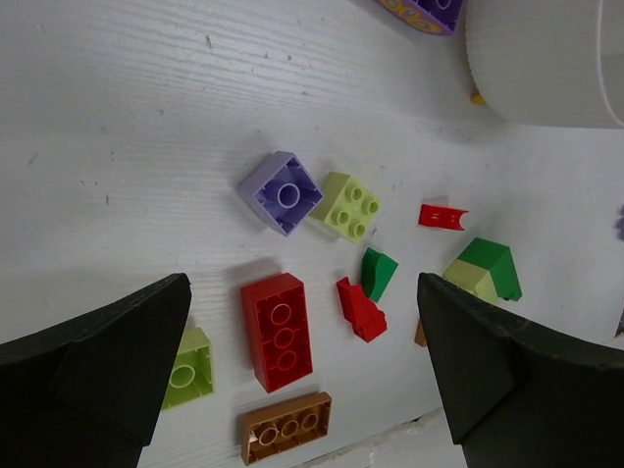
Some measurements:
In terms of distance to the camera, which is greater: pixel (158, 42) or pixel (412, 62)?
Of pixel (158, 42) and pixel (412, 62), the one sitting further away is pixel (412, 62).
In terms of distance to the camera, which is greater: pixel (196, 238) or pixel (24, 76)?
Of pixel (196, 238) and pixel (24, 76), the one sitting further away is pixel (196, 238).
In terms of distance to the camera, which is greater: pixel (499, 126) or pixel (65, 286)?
Of pixel (499, 126) and pixel (65, 286), the one sitting further away is pixel (499, 126).
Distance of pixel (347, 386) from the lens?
From where the picture was taken, pixel (347, 386) is about 29.5cm away.
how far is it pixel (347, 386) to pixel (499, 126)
The real-world distance between pixel (347, 386) and pixel (499, 126) is approximately 24.4cm.
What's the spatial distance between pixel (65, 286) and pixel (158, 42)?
The 3D distance between pixel (65, 286) and pixel (158, 42) comes to 11.8cm.
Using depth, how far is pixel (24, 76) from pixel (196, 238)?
As the crow flies, pixel (24, 76) to pixel (196, 238) is 9.8cm.
